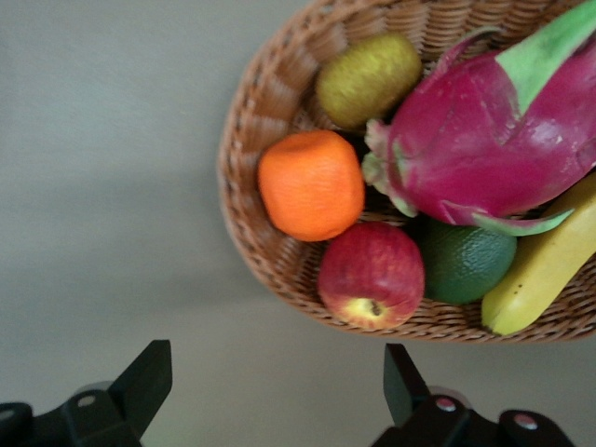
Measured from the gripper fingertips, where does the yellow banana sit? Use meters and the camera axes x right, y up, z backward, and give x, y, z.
(0.185, 0.040, -0.087)

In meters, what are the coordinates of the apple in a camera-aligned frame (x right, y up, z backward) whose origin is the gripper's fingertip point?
(0.053, 0.033, -0.057)

